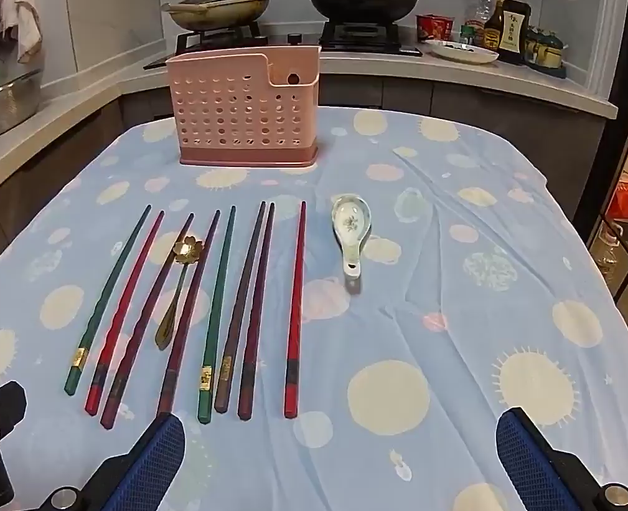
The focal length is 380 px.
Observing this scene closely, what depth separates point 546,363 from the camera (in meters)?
0.236

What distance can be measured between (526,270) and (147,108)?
38.20 inches

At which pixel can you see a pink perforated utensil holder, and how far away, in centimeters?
(246,108), 43.5 centimeters

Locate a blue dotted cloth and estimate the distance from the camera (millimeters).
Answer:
(463,326), 266 millimeters

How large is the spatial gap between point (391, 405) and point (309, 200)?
244 millimetres

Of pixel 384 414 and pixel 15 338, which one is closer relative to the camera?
pixel 384 414

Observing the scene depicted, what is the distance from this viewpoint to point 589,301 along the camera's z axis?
283mm

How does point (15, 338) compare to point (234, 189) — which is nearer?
point (15, 338)

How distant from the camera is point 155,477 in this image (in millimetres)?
84

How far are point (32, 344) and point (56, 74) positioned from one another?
973 millimetres

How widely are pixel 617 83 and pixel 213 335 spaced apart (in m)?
1.163

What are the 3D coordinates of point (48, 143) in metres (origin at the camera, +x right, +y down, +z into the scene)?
(-0.543, -0.248, 0.633)

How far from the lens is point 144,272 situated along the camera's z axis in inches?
12.65

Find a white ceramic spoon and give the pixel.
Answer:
[352,233]

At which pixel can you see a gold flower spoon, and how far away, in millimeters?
[188,250], 328 millimeters

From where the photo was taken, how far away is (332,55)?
84.0 centimetres

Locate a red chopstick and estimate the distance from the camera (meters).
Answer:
[295,310], 0.277 meters

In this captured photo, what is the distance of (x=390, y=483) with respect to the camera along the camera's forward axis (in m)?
0.178

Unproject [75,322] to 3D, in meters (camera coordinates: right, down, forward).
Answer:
(-0.200, 0.048, 0.275)

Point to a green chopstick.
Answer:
(99, 305)

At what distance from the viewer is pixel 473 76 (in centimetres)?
79.2

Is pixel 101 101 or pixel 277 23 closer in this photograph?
pixel 101 101

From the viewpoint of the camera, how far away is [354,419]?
212 mm
